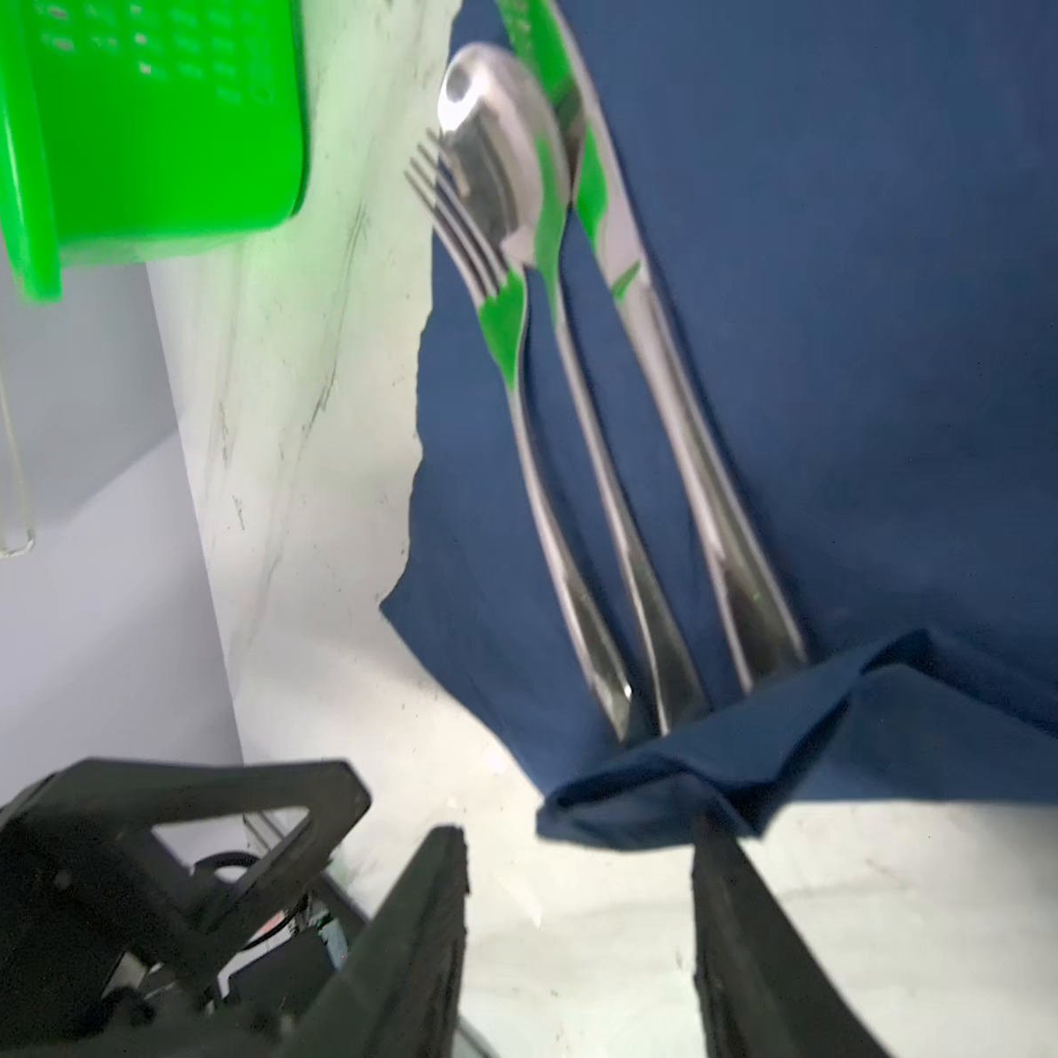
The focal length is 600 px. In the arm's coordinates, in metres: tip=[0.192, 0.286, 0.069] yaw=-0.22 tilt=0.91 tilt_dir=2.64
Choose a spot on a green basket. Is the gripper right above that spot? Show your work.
Green basket: pixel (137, 100)
Going straight down, the gripper lands at: (705, 757)
Error right in the image: about -0.198 m
Error up in the image: about 0.146 m
Image right, in the arm's axes = (cos(yaw), sin(yaw)) = (cos(-0.22), sin(-0.22)) = (0.976, -0.218)
Image up, in the arm's axes = (-sin(yaw), cos(yaw)) = (0.218, 0.976)
Move = error right * image right + error up * image up = -0.198 * (0.976, -0.218) + 0.146 * (0.218, 0.976) = (-0.161, 0.186) m
New position = tip + move = (0.192, 0.286) + (-0.161, 0.186) = (0.031, 0.472) m
Distance to move = sqrt((-0.161)^2 + 0.186^2) = 0.246 m
Lined up (within 0.02 m)? 0.246 >= 0.02, so no
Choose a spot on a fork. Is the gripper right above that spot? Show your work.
Fork: pixel (495, 280)
Going straight down, the gripper lands at: (705, 757)
Error right in the image: about -0.085 m
Error up in the image: about 0.090 m
Image right, in the arm's axes = (cos(yaw), sin(yaw)) = (cos(-0.22), sin(-0.22)) = (0.976, -0.218)
Image up, in the arm's axes = (-sin(yaw), cos(yaw)) = (0.218, 0.976)
Move = error right * image right + error up * image up = -0.085 * (0.976, -0.218) + 0.090 * (0.218, 0.976) = (-0.063, 0.106) m
New position = tip + move = (0.192, 0.286) + (-0.063, 0.106) = (0.129, 0.392) m
Distance to move = sqrt((-0.063)^2 + 0.106^2) = 0.123 m
Lined up (within 0.02 m)? 0.123 >= 0.02, so no
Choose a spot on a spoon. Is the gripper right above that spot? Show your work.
Spoon: pixel (495, 112)
Going straight down, the gripper lands at: (705, 757)
Error right in the image: about -0.064 m
Error up in the image: about 0.121 m
Image right, in the arm's axes = (cos(yaw), sin(yaw)) = (cos(-0.22), sin(-0.22)) = (0.976, -0.218)
Image up, in the arm's axes = (-sin(yaw), cos(yaw)) = (0.218, 0.976)
Move = error right * image right + error up * image up = -0.064 * (0.976, -0.218) + 0.121 * (0.218, 0.976) = (-0.036, 0.132) m
New position = tip + move = (0.192, 0.286) + (-0.036, 0.132) = (0.156, 0.418) m
Distance to move = sqrt((-0.036)^2 + 0.132^2) = 0.137 m
Lined up (within 0.02 m)? 0.137 >= 0.02, so no
